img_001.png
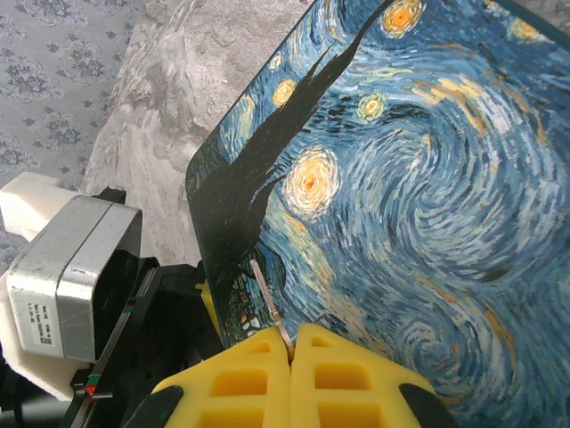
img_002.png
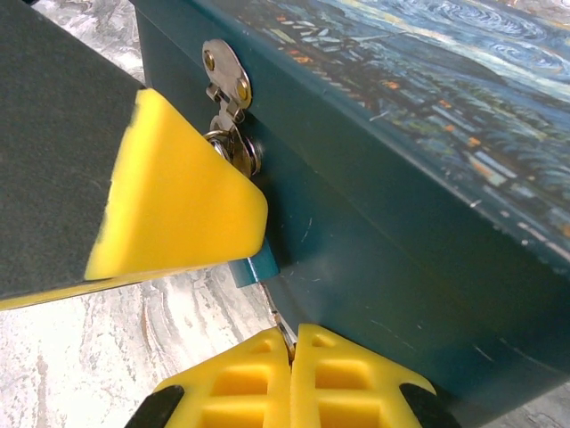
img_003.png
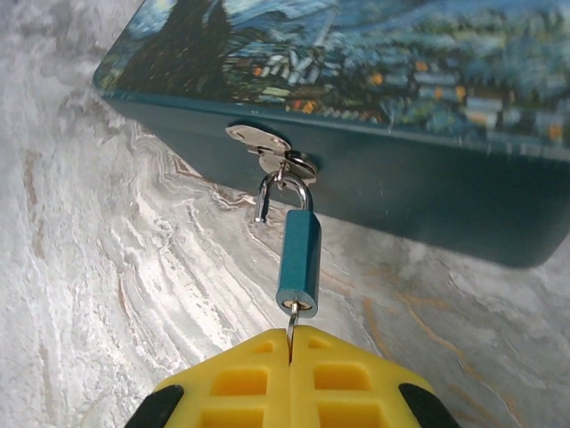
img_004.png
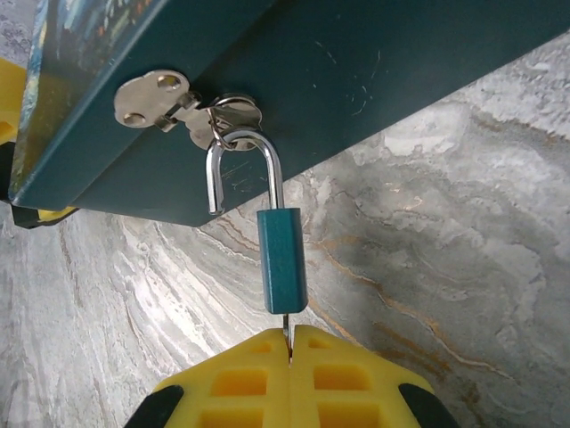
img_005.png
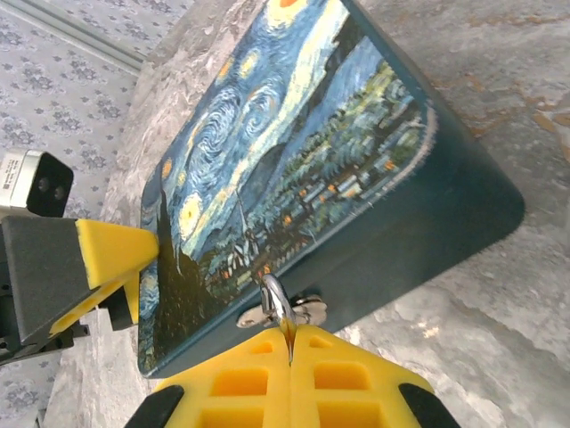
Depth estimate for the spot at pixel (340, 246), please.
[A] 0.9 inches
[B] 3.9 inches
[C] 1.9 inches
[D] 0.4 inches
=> B
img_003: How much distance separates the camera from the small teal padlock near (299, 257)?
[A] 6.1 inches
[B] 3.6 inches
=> B
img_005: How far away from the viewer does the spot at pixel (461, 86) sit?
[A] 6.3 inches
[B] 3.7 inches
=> A
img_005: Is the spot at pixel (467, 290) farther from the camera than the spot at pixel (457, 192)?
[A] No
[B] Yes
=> B
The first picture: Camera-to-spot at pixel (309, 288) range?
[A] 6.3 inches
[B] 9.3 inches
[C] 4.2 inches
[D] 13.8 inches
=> C
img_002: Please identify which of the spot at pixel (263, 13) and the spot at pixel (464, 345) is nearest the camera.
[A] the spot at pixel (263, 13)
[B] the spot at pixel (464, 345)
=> B
